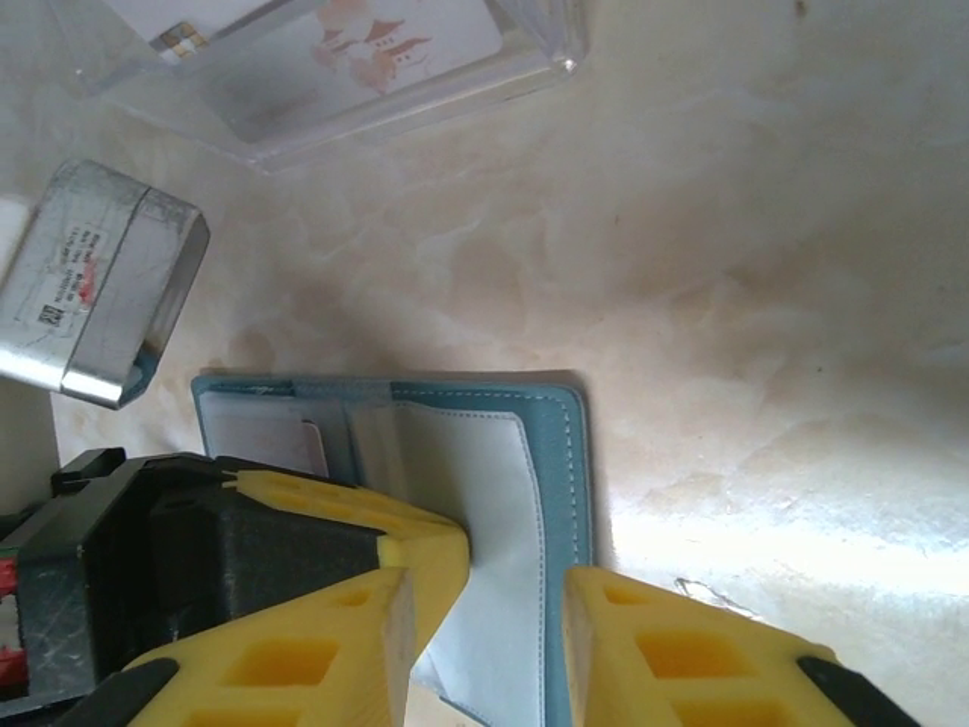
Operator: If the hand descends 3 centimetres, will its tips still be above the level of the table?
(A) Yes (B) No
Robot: (A)
